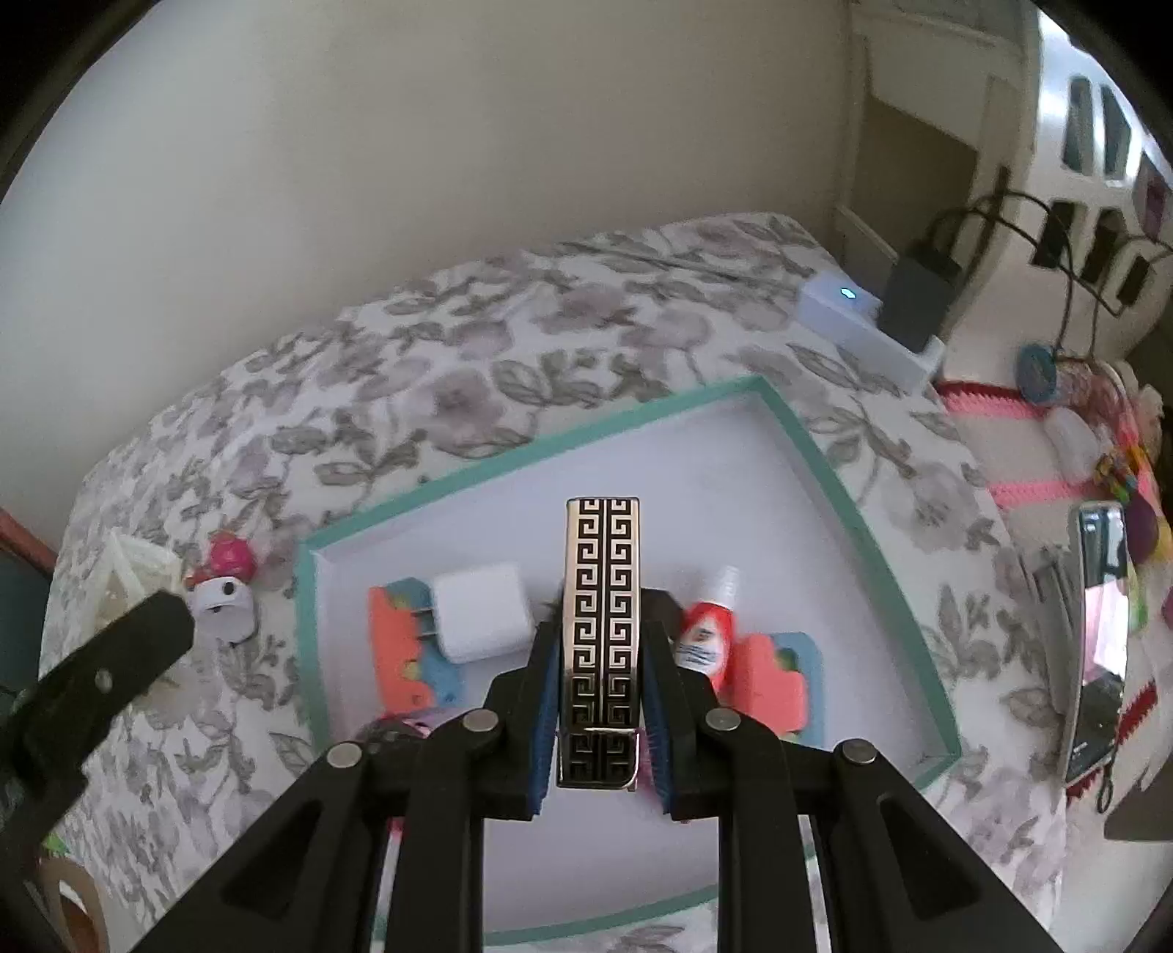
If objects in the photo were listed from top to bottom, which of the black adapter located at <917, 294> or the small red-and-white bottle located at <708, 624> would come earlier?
the black adapter

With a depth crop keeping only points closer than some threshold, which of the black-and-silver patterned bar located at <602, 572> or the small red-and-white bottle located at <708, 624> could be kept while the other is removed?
the black-and-silver patterned bar

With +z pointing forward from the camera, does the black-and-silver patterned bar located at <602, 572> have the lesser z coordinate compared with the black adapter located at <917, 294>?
yes

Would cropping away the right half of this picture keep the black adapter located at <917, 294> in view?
no

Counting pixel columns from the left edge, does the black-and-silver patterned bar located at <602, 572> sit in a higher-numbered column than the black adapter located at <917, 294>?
no

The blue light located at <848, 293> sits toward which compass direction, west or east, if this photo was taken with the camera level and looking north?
east

